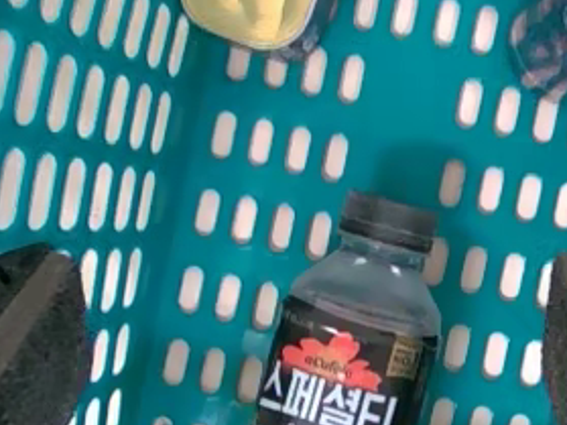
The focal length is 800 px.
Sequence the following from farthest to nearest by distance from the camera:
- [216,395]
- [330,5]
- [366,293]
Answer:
1. [216,395]
2. [330,5]
3. [366,293]

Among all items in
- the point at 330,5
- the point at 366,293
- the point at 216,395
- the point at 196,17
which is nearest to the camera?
the point at 366,293

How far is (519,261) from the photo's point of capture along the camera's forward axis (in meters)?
0.358

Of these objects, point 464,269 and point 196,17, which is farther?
point 464,269

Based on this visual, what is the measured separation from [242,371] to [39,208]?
0.141 meters

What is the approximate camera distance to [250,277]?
37.7 cm

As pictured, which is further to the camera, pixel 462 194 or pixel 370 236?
pixel 462 194

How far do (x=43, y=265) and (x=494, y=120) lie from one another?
0.280 metres

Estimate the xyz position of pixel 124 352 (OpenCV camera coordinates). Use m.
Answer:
(-0.069, 0.062, 0.361)

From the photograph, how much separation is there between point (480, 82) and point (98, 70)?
0.170 m

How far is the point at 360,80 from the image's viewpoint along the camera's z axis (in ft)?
1.202

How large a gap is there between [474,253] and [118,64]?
176mm

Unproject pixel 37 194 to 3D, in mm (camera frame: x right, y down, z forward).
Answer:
(-81, -6, 274)

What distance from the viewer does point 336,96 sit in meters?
0.368

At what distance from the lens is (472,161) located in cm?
36.0

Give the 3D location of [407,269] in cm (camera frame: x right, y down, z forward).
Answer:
(5.0, 2.3, 31.6)

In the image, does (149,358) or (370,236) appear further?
(149,358)

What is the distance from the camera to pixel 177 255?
1.245 feet

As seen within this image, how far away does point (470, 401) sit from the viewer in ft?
1.189

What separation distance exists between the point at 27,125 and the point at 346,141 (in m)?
0.154

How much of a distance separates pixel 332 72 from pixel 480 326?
136 mm

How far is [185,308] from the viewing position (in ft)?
1.251

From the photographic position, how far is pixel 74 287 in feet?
0.386
